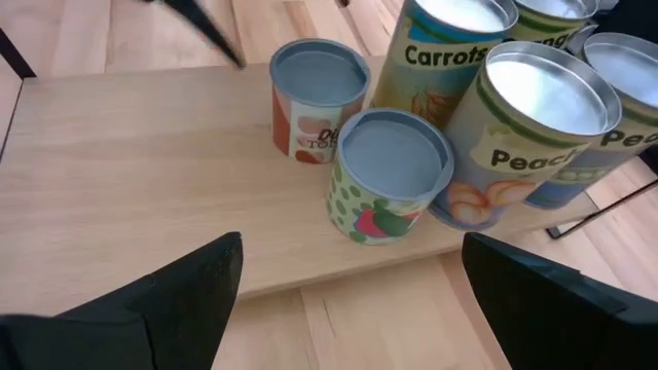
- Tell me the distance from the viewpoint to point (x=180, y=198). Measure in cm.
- Around 21.2 centimeters.
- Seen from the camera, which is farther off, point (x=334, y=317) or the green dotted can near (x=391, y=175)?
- Point (x=334, y=317).
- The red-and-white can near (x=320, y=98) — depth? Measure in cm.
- Around 20.7 centimeters.
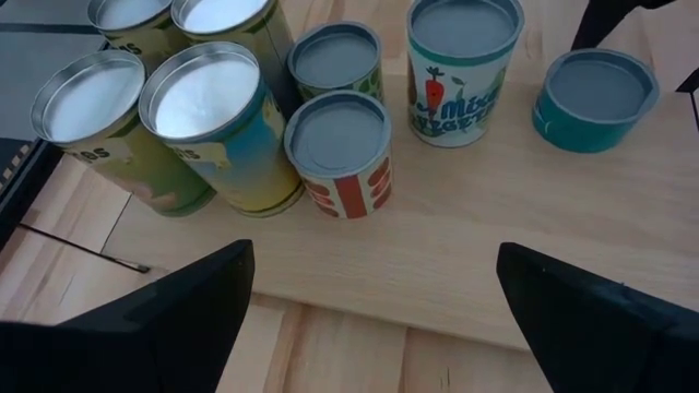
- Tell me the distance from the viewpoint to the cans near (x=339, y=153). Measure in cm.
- Around 20.8 centimeters.
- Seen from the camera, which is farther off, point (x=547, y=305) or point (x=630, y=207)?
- Point (x=630, y=207).
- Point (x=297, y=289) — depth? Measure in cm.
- Around 22.8 centimeters.
